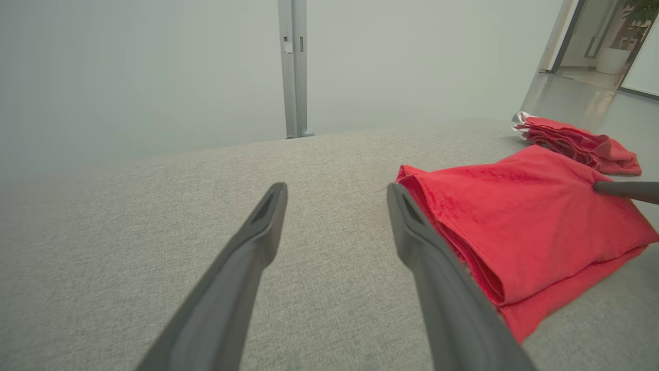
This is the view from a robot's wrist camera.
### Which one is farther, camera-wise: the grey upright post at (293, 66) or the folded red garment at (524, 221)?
The grey upright post.

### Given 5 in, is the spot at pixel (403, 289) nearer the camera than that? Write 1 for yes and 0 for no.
0

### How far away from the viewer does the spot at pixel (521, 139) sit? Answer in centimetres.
47 cm.

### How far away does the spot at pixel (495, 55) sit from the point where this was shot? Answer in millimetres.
880 mm.

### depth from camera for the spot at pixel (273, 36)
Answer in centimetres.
61 cm.

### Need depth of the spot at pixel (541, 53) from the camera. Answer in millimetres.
939 mm.

